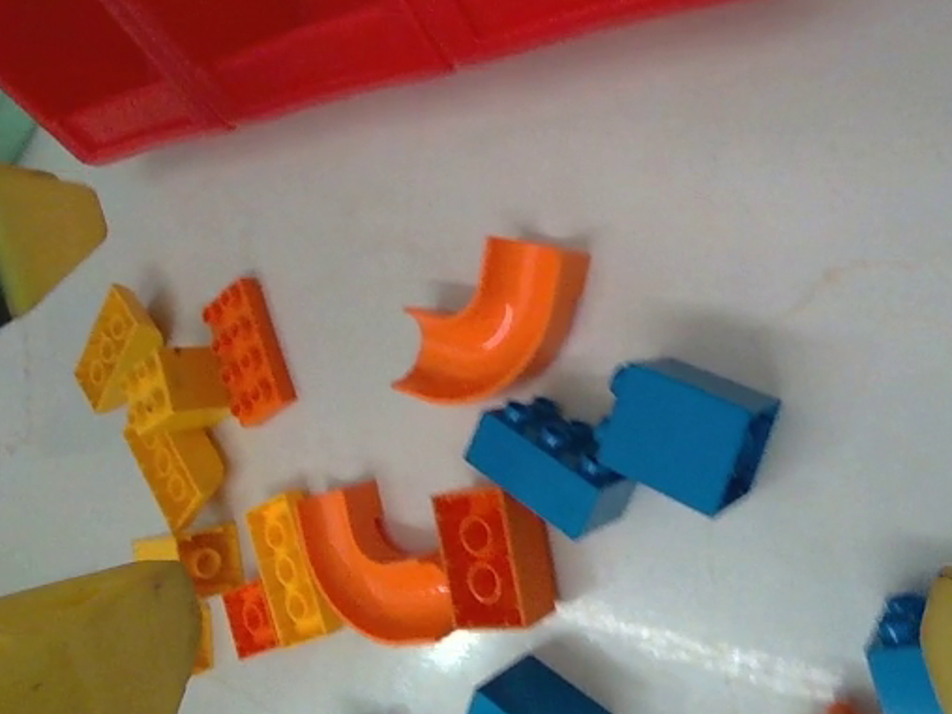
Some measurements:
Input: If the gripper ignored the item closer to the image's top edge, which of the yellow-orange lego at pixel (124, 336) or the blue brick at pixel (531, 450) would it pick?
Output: the blue brick
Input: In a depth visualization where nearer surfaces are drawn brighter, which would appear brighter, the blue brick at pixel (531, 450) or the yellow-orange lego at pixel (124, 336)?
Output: the blue brick
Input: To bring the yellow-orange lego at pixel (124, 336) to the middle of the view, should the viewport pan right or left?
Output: left
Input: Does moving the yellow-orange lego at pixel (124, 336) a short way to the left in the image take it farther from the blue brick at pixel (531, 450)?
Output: yes
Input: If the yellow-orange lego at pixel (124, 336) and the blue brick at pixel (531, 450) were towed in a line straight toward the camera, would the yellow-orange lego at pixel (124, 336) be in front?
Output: no
